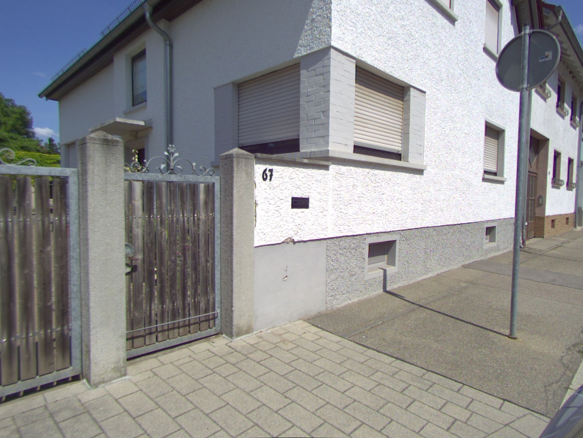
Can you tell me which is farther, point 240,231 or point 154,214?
point 240,231

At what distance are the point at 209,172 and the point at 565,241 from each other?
46.6 feet

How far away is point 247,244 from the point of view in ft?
11.9

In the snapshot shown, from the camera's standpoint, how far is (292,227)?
409 centimetres

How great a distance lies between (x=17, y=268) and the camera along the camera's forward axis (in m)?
2.53

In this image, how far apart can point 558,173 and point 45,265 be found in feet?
60.6

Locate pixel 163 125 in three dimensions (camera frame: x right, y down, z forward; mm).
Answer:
(-2600, -1824, 7329)

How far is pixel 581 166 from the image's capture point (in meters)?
20.7

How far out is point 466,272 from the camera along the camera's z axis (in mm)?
7069

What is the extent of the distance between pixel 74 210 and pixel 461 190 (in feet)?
23.2

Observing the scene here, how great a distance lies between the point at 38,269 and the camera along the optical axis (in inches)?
103

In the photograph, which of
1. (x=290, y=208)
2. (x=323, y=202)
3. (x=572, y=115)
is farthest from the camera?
(x=572, y=115)

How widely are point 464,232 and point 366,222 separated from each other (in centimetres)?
376

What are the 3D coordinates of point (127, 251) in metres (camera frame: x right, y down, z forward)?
(-1.37, 0.26, 3.04)

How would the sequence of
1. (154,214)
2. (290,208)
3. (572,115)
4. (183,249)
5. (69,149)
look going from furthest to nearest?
(572,115)
(69,149)
(290,208)
(183,249)
(154,214)

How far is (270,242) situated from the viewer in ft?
12.7

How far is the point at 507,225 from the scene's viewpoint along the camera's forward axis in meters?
9.85

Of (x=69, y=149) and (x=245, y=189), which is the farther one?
(x=69, y=149)

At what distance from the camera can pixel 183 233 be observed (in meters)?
3.41

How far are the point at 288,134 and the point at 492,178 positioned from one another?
20.0 feet

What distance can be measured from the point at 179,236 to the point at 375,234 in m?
2.95

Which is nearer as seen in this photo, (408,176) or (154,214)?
(154,214)

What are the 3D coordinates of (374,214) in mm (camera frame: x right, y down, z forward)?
(1217, -57, 5265)
